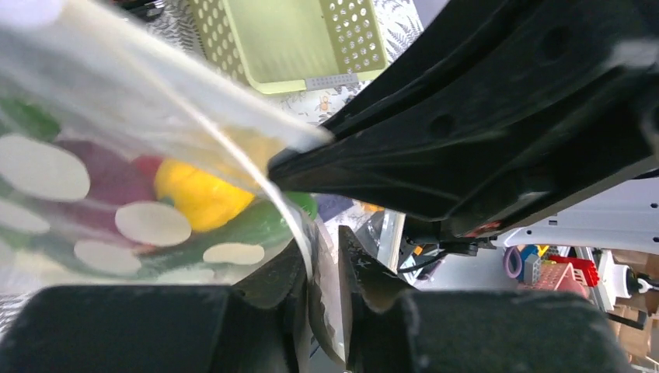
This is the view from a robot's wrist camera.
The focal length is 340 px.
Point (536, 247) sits 30.8 in from the camera.
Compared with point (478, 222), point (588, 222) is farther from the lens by 9.3 in.
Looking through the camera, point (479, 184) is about 4.6 in away.
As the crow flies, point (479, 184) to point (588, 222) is 13.4 in.
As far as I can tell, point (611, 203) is 13.9 in from the camera.
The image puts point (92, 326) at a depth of 1.3 in.
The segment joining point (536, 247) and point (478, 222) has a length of 31.2 in.
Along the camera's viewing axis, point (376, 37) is 16.8 in out.
